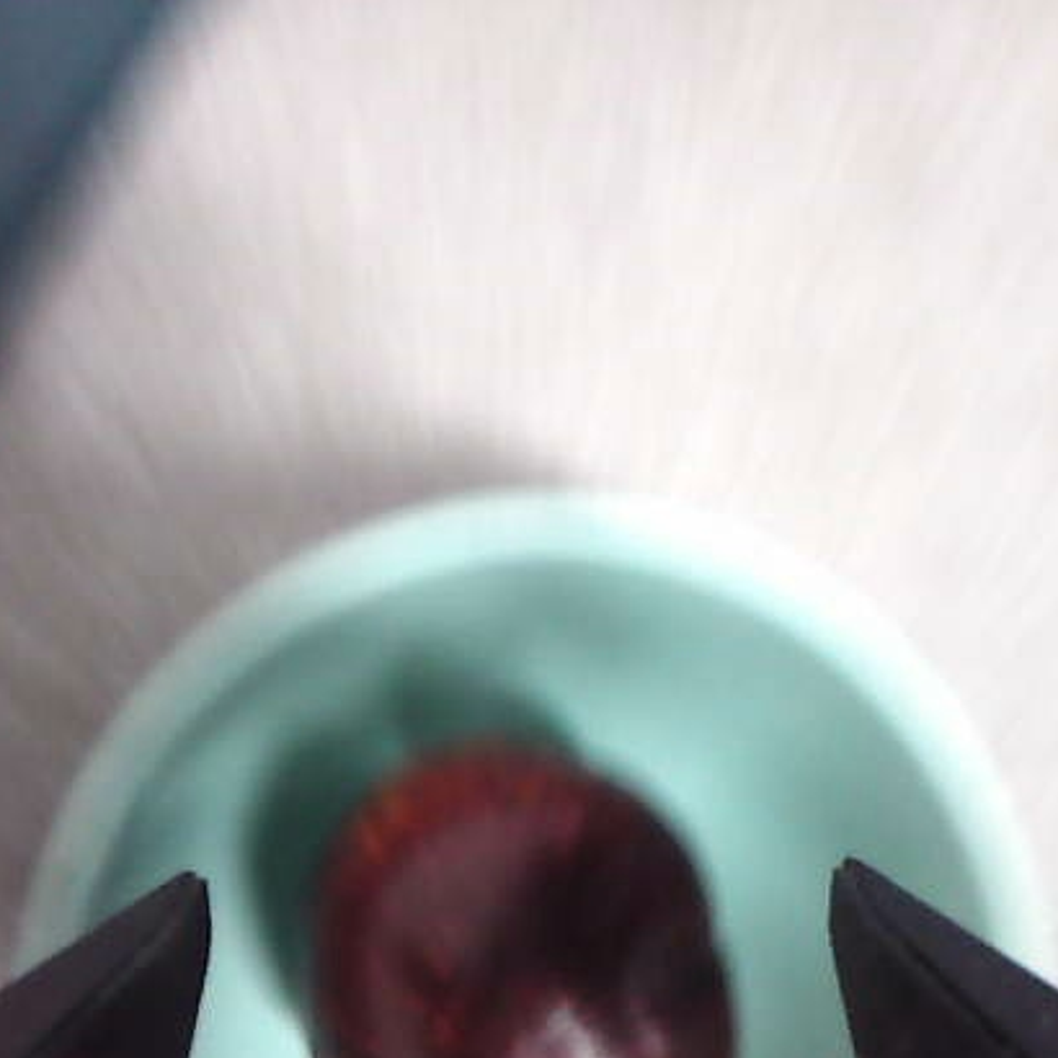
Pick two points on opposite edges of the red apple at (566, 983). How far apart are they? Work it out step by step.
Real size ≈ 5.5 cm
Endpoints: (310, 983), (726, 983)
Size in the image = 726 − 310 = 416 px
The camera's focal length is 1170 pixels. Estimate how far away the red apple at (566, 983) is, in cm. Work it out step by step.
Distance from the camera = focal length × real size / size in the image = 1170 × 5.5 / 416 = 15.5 cm
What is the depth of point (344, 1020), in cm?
15.0
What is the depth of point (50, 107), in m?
0.198
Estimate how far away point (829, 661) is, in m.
0.153
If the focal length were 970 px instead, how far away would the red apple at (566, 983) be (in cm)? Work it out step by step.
Distance from the camera = focal length × real size / size in the image = 970 × 5.5 / 416 = 12.8 cm
